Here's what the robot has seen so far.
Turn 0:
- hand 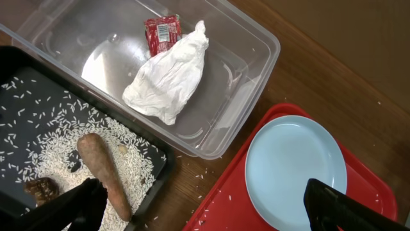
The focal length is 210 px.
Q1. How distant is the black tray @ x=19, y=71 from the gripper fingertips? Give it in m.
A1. about 0.340 metres

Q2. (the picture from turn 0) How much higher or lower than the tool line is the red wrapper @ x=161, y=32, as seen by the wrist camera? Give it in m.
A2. up by 0.048 metres

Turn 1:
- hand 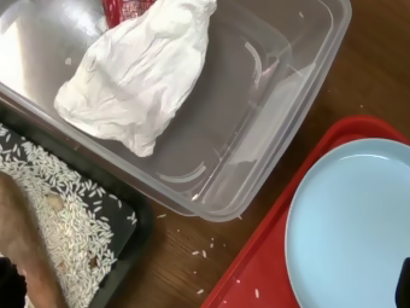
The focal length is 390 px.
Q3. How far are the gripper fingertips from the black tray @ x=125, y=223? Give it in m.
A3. about 0.226 metres

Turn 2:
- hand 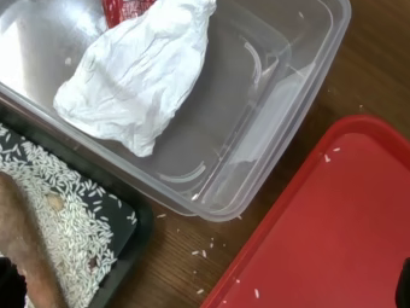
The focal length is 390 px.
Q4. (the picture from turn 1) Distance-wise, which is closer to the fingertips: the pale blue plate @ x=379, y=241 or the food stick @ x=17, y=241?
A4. the food stick

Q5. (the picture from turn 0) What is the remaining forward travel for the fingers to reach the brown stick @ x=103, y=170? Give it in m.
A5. about 0.137 metres

